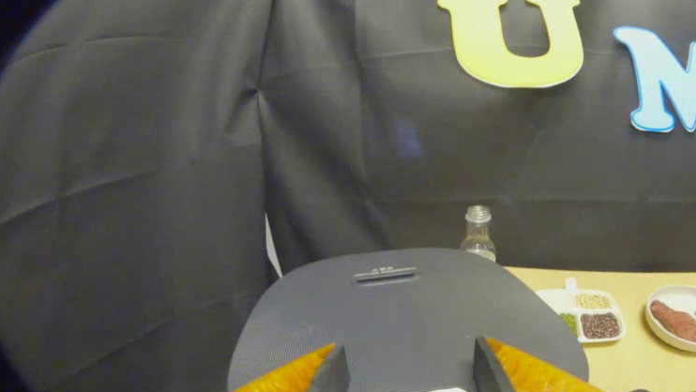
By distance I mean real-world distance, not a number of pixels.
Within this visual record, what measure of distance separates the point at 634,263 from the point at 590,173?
27.9 centimetres

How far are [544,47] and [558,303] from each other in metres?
0.606

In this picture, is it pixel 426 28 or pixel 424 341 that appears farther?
pixel 426 28

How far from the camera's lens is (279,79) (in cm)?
79.8

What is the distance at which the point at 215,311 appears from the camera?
0.712m

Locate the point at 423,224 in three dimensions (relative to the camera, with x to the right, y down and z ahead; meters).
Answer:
(0.180, 0.078, 0.699)

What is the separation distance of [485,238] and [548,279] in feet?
0.637

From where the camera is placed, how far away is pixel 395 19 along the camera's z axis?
62.9cm

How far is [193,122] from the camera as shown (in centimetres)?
68.5

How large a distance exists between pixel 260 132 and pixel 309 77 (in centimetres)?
22.4

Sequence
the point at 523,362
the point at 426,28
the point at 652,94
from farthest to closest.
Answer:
the point at 426,28 → the point at 652,94 → the point at 523,362

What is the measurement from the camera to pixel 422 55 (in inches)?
24.11

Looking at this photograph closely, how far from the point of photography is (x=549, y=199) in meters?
0.531

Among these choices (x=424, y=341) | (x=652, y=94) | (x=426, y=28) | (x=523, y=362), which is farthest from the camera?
(x=426, y=28)

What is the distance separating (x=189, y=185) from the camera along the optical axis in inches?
26.91

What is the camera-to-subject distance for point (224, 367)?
2.286 feet

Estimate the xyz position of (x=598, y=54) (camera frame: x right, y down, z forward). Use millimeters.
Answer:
(509, -367, 404)

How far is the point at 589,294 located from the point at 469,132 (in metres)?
0.459

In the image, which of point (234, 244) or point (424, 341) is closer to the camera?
point (424, 341)

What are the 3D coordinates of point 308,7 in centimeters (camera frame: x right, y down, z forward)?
(-16.0, -65.2, 75.1)

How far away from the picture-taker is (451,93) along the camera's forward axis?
59.4 cm

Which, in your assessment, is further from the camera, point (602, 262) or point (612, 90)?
point (602, 262)

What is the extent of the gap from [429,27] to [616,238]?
0.710 m
